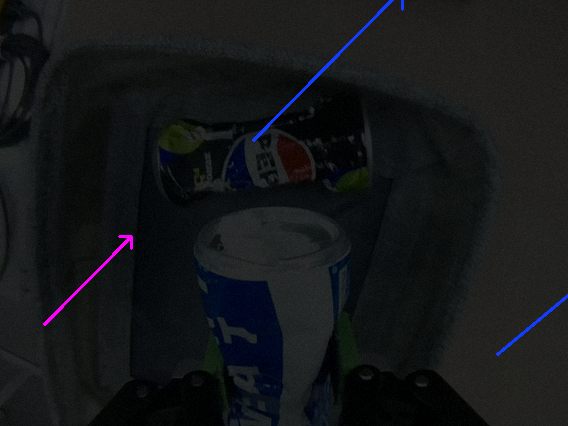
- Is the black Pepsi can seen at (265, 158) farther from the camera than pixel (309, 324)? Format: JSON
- {"value": true}
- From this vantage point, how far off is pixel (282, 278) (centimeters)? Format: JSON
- {"value_cm": 10.4}
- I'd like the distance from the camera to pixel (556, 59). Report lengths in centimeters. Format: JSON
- {"value_cm": 20.2}
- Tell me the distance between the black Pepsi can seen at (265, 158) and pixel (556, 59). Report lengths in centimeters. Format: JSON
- {"value_cm": 23.1}
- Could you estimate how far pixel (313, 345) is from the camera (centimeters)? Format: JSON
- {"value_cm": 11.0}
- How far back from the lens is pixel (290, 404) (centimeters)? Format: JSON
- {"value_cm": 11.4}
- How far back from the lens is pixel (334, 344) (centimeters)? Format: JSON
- {"value_cm": 11.7}
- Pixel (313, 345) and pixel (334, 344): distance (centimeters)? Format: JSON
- {"value_cm": 1.1}
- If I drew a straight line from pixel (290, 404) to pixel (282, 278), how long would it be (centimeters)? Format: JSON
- {"value_cm": 4.8}
